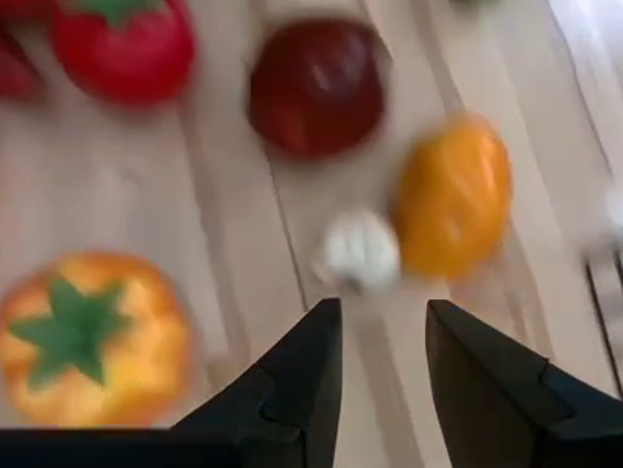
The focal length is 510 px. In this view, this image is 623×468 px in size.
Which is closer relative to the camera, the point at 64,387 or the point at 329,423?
the point at 329,423

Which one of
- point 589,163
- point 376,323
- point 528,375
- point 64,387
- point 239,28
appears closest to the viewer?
point 528,375

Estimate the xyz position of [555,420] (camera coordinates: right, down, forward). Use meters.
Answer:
(0.029, 0.022, 0.057)

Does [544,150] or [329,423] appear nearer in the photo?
[329,423]

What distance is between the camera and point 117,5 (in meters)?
0.23

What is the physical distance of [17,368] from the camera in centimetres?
19.9

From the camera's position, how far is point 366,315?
0.937 ft

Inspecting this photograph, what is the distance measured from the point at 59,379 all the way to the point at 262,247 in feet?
0.40

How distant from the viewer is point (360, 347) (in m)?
0.28

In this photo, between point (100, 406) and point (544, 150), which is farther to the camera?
point (544, 150)

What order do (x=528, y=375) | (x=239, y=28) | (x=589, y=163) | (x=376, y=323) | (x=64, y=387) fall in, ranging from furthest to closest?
(x=589, y=163) > (x=239, y=28) > (x=376, y=323) > (x=64, y=387) > (x=528, y=375)

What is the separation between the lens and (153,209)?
0.28 metres

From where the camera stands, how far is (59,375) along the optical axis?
19.7cm

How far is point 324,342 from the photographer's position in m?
0.08

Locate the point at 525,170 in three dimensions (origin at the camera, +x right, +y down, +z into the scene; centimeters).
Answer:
(14.2, -4.2, 32.4)

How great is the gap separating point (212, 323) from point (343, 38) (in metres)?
0.16

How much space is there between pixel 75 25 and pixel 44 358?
0.463ft

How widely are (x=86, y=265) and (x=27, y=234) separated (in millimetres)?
73

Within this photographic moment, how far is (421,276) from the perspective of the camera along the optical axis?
0.27 m

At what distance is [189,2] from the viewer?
30.9 centimetres

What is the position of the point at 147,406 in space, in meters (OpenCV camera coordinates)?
(-0.067, 0.071, 0.212)

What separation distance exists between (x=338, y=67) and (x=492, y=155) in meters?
0.09

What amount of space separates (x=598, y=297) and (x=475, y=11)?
0.21m
